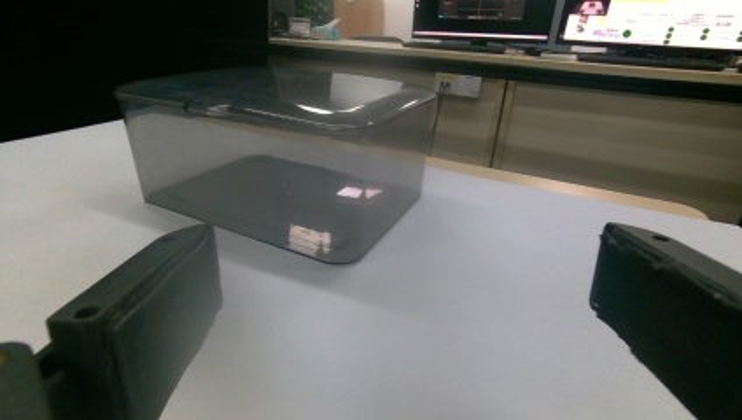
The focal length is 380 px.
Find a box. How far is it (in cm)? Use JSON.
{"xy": [279, 153], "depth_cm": 24.8}
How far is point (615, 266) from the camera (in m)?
0.08
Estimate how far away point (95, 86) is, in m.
1.30
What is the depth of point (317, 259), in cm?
27.3
